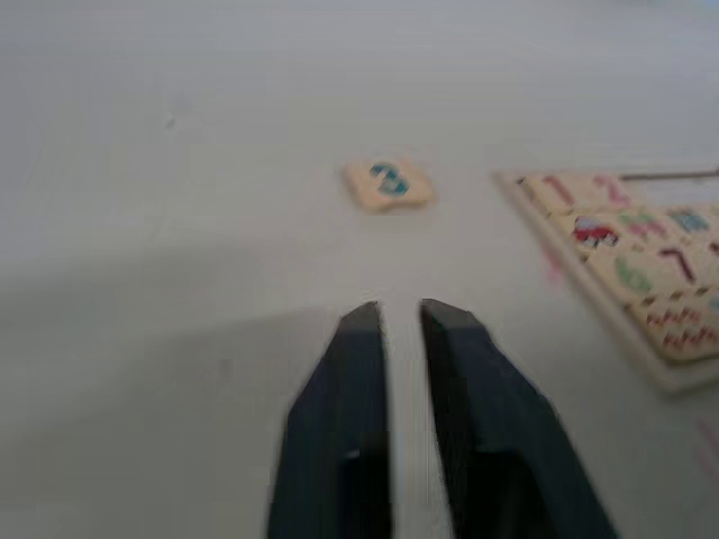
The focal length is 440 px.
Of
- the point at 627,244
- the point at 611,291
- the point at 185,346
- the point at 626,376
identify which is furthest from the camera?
the point at 627,244

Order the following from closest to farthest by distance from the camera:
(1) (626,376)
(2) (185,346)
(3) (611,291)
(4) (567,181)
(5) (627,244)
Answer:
(2) (185,346)
(1) (626,376)
(3) (611,291)
(5) (627,244)
(4) (567,181)

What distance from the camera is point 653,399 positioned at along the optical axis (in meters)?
0.15

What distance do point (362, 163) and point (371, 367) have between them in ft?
0.48

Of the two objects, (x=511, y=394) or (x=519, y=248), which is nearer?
(x=511, y=394)

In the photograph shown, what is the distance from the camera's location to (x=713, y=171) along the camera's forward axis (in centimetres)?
29.2

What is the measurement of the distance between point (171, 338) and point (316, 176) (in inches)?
3.71

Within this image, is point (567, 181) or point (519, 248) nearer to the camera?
point (519, 248)

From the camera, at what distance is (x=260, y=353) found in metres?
0.13

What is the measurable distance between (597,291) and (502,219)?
0.166ft

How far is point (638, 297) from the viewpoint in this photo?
7.16 inches

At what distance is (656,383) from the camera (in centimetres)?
15.9

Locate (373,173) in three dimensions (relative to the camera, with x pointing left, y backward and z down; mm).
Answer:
(-6, -198, -42)

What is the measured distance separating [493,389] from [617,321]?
0.13m

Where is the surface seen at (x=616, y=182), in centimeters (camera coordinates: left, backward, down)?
(-14.3, -24.4, -4.8)

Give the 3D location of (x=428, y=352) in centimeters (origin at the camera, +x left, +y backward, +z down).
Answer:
(-1.4, -9.0, 1.7)

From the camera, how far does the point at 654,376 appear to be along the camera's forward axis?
16.0 cm

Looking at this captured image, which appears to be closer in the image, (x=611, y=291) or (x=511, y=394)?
(x=511, y=394)

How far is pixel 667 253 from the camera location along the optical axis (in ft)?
0.68

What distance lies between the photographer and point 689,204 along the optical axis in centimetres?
24.7

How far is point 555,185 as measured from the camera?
0.23m

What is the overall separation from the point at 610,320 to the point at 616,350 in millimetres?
14

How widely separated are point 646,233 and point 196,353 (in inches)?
8.35
